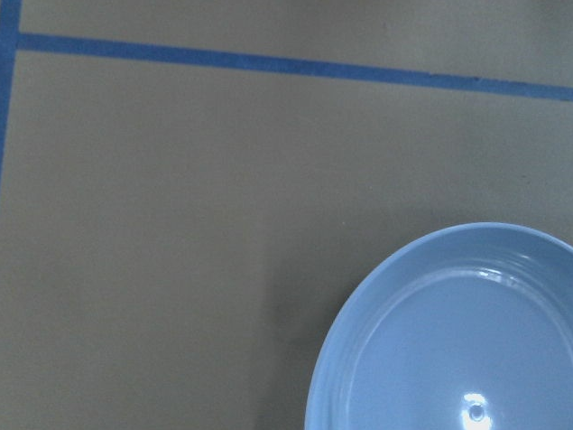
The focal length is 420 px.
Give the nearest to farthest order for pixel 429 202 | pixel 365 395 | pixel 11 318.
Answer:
pixel 11 318 < pixel 365 395 < pixel 429 202

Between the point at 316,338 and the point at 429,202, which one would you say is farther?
the point at 429,202

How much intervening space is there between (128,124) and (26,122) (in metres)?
0.044

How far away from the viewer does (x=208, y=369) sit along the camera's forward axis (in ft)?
0.623

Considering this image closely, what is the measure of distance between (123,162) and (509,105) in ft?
0.693

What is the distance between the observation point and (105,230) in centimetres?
19.1

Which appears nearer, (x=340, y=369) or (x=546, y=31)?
(x=340, y=369)

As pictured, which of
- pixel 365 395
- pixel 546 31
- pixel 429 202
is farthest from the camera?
pixel 546 31

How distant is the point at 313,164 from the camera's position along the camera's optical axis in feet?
0.698

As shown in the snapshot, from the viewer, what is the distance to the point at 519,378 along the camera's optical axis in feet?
0.708

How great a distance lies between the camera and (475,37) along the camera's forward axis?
0.242 meters

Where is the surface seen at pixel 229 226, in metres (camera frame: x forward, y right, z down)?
(0.201, -0.027, 0.005)

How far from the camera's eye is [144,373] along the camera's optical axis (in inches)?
7.29

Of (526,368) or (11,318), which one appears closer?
(11,318)

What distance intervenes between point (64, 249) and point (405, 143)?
0.175 meters

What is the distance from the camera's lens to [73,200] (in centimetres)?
19.0

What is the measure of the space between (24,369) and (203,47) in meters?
0.168

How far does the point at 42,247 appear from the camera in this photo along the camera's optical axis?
18.5 cm

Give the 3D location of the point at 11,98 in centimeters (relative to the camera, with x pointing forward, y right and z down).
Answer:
(19.1, -12.6, -5.3)

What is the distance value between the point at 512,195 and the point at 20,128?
0.251 meters

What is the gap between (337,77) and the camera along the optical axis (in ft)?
0.731

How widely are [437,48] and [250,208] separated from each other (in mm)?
140

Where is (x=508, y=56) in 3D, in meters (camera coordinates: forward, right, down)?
(0.244, 0.129, -0.092)
